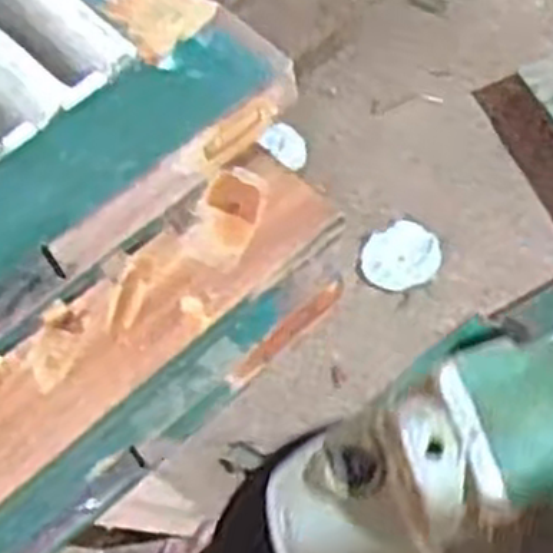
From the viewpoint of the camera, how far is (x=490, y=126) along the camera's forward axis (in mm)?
1479

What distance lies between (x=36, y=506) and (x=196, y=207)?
176mm

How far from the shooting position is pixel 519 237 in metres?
1.42

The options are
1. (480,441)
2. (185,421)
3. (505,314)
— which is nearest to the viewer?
(480,441)

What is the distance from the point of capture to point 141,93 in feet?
1.87

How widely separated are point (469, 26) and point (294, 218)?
1.03m

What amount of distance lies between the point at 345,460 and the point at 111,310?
182mm

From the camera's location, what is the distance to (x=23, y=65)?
58.2 centimetres

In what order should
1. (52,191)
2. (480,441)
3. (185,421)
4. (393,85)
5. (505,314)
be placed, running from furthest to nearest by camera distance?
(393,85), (505,314), (185,421), (52,191), (480,441)

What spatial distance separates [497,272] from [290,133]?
1.123 feet

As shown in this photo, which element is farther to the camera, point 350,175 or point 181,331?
point 350,175

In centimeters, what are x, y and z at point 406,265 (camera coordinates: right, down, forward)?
(16.2, -1.3, 142.5)

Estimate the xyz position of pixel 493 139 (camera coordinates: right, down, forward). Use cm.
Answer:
(28.3, -17.9, 147.4)

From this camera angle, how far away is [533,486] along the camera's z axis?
1.459ft

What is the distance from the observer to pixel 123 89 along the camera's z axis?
0.57 metres

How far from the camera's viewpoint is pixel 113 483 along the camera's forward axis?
2.068ft

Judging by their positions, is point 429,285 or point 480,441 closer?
point 480,441

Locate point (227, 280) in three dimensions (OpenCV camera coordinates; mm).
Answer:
(-25, 2, 607)

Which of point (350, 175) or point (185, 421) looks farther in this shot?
point (350, 175)

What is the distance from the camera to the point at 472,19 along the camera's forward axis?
1.58 m

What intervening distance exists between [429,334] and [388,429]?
925mm

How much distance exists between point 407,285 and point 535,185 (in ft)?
0.70

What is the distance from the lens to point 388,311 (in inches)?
55.51
